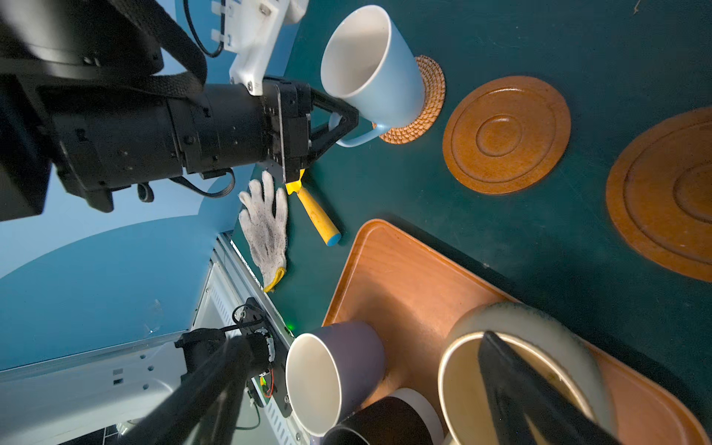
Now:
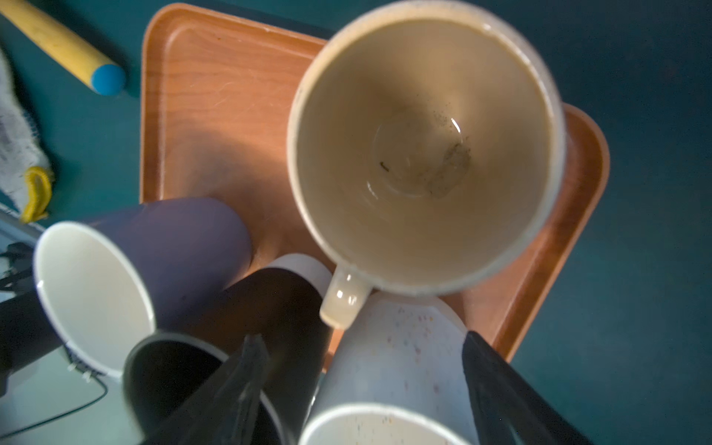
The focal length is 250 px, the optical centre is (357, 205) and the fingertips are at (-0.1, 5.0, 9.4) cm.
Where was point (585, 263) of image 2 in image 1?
out of view
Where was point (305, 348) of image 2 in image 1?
out of view
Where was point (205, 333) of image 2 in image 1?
[370, 438]
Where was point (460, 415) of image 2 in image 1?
out of view
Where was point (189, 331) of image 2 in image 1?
[364, 433]
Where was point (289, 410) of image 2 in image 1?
out of view
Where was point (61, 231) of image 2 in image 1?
[308, 334]
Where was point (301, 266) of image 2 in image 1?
[419, 406]
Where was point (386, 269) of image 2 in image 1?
out of view
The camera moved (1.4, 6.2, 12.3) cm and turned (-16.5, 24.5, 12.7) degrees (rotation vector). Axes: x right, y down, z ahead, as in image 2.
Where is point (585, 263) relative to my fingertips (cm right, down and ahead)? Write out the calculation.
Match in image 1: out of view, so can't triangulate
Estimated depth ≈ 15.5 cm
Right of the camera ≈ 14.1 cm
Down from the camera ≈ 3.4 cm
Offset = (right, down, depth) − fingertips = (14.1, 3.4, 15.5) − (-0.1, 5.0, 9.4) = (14.2, -1.6, 6.1) cm
Would closing now pinch that exact spot? no
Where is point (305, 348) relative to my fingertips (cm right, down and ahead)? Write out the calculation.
Match in image 1: out of view, so can't triangulate
Estimated depth ≈ 12.9 cm
Right of the camera ≈ -2.7 cm
Down from the camera ≈ 6.9 cm
Offset = (right, down, depth) − fingertips = (-2.7, 6.9, 12.9) − (-0.1, 5.0, 9.4) = (-2.6, 1.9, 3.5) cm
Would closing now pinch that exact spot? no
